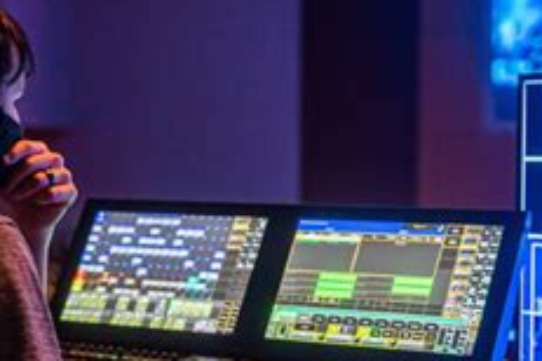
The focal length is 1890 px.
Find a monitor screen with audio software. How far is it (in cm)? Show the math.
Location: (385, 284)
Edge pixels: (278, 294), (491, 277)
Size in pixels = sqrt((491 - 278)^2 + (294 - 277)^2) = 214 px
Physical size: about 33.2 cm
Depth = focal length * physical size / size in pixels = 1890 * 33.2 / 214 = 293.2 cm
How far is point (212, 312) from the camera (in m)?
3.06
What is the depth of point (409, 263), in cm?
292.9
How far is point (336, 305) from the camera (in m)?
2.96
